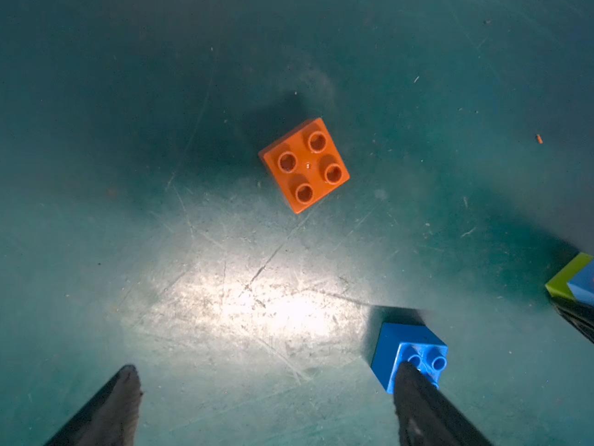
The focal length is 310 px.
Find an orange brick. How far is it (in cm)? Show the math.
Pixel: (304, 162)
Endpoints: (288, 133), (325, 194)
Size in the image = √((325 − 288)² + (194 − 133)²) = 71 px
True size ≈ 3.2 cm
Depth = focal length × true size / size in the image = 310 × 3.2 / 71 = 14.0 cm
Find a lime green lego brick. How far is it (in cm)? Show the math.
Pixel: (555, 285)
Endpoints: (558, 296), (576, 255)
Size in the image = √((576 − 558)² + (296 − 255)²) = 45 px
True size ≈ 3.0 cm
Depth = focal length × true size / size in the image = 310 × 3.0 / 45 = 20.7 cm
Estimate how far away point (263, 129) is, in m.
0.156
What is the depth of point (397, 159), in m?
0.170
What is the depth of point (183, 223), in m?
0.159
